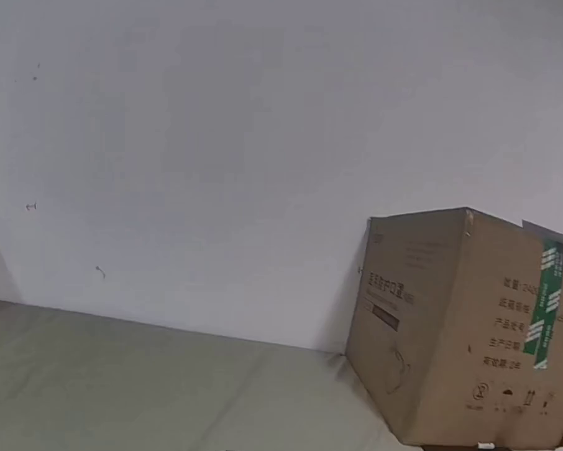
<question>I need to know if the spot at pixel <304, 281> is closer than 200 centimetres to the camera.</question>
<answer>yes</answer>
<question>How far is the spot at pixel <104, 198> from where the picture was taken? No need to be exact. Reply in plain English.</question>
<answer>115 centimetres from the camera.</answer>
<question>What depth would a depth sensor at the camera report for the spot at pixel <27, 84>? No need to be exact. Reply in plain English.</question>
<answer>I'd say 114 centimetres.</answer>
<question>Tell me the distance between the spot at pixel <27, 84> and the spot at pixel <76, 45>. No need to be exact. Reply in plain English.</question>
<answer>That's roughly 25 centimetres.</answer>
